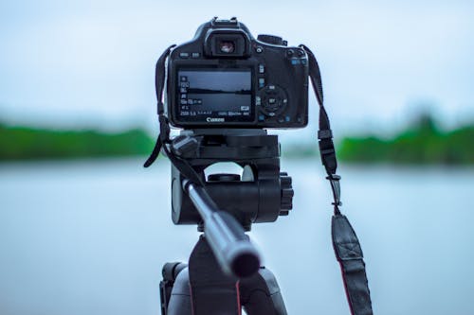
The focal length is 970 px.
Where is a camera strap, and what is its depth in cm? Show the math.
Location: (166, 126)
Edge pixels: (158, 58), (183, 175)
Span in pixels = sqrt((183 - 158)**2 + (175 - 58)**2) = 120 px
True span ~ 10.9 cm
Distance from the camera = focal length * true span / span in pixels = 970 * 10.9 / 120 = 88.1 cm
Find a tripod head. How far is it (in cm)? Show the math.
Location: (232, 188)
Edge pixels: (173, 152), (292, 191)
Span in pixels = sqrt((292 - 173)**2 + (191 - 152)**2) = 125 px
True span ~ 11.6 cm
Distance from the camera = focal length * true span / span in pixels = 970 * 11.6 / 125 = 90.0 cm
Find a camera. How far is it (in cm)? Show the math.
Location: (237, 80)
Edge pixels: (167, 77), (307, 84)
Span in pixels = sqrt((307 - 167)**2 + (84 - 77)**2) = 140 px
True span ~ 13.0 cm
Distance from the camera = focal length * true span / span in pixels = 970 * 13.0 / 140 = 90.1 cm
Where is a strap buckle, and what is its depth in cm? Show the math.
Location: (335, 188)
Edge pixels: (333, 174), (337, 208)
Span in pixels = sqrt((337 - 333)**2 + (208 - 174)**2) = 34 px
True span ~ 3.3 cm
Distance from the camera = focal length * true span / span in pixels = 970 * 3.3 / 34 = 94.1 cm
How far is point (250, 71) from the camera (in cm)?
90.3
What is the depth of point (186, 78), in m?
0.89
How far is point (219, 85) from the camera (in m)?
0.90
